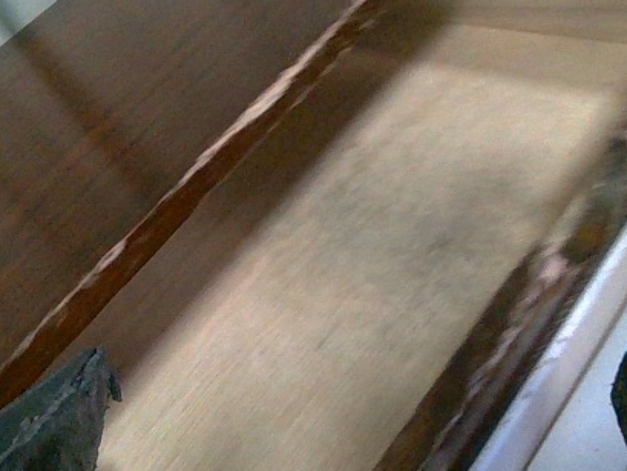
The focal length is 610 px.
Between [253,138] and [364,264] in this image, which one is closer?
[253,138]

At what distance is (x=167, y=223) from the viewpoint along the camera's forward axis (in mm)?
194

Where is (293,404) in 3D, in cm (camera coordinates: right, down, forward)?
(-0.8, 6.8, 24.2)

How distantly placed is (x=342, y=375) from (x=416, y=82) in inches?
6.22

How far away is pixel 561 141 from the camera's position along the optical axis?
0.911 ft

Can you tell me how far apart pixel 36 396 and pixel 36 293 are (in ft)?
0.370

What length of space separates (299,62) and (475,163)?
10.4 centimetres

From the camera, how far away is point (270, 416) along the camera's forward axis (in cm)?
24.1

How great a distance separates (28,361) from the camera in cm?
17.1

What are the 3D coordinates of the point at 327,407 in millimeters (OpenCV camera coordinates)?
(5, 68, 240)

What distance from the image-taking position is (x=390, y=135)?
0.987 feet

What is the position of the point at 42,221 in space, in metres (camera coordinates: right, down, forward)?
(-0.098, -0.005, 0.217)

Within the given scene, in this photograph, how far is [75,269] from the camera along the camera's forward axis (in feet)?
0.606

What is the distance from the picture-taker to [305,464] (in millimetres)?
228

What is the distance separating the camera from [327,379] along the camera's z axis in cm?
24.6

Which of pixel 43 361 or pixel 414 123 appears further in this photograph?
pixel 414 123

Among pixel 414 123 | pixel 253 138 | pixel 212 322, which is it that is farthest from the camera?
pixel 414 123

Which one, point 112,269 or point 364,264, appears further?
point 364,264

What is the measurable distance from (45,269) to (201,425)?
0.299 ft

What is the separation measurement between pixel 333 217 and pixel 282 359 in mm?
69

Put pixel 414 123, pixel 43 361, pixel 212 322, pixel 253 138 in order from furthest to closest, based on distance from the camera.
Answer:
1. pixel 414 123
2. pixel 212 322
3. pixel 253 138
4. pixel 43 361

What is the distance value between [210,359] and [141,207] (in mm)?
85

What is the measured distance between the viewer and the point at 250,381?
249 millimetres
